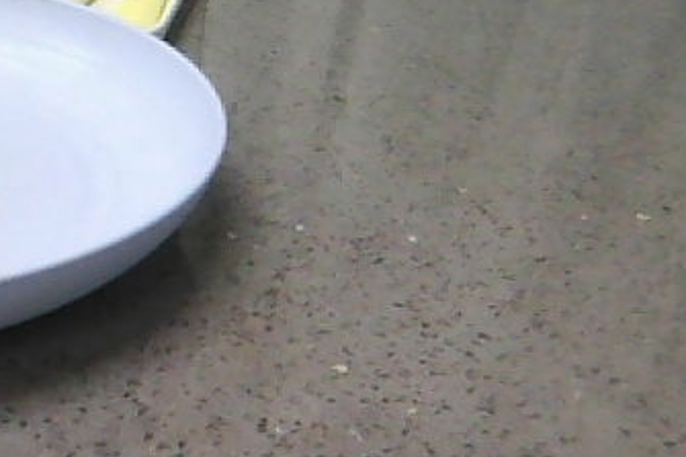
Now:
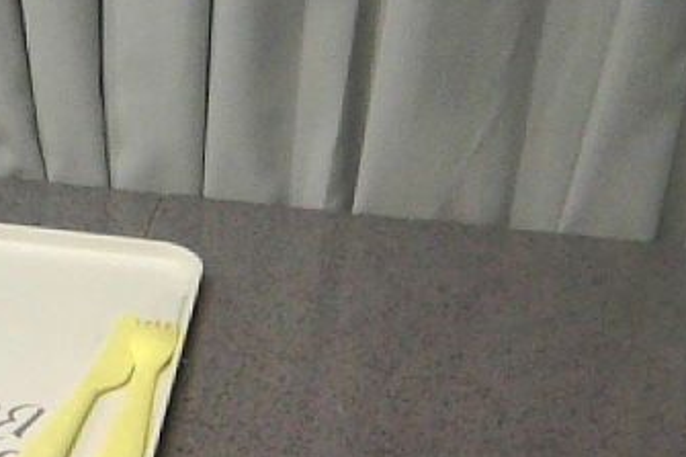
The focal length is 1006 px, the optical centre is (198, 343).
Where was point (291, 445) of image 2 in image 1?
[319, 49]
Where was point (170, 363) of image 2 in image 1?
out of view
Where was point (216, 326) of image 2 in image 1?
out of view
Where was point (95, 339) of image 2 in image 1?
out of view
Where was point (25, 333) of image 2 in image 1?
out of view
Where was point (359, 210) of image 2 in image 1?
out of view
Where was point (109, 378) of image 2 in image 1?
out of view
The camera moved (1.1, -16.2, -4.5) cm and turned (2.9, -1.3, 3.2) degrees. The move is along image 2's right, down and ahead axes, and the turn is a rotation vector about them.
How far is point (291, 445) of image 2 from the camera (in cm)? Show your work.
Match in image 1: (319, 49)
Lens distortion: small
Corrected for the turn = (319, 49) rotated by (-2.9, 1.3, -3.2) degrees = (325, 96)
Shift in y = 96 - 445 = -349 px
Pixels from centre = 96 - 343 = -247 px
Depth = (focal length * move down - pixels from centre * move ahead) / shift = (1006 * (-16.2) - (-247) * (-4.5)) / (-349) = (-16297.2 - 1111.5) / (-349) = -17408.7 / (-349) = 49.9 cm
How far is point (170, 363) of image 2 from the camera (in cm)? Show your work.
Match in image 1: out of view, so can't triangulate
Depth by eye ≈ 54.4 cm
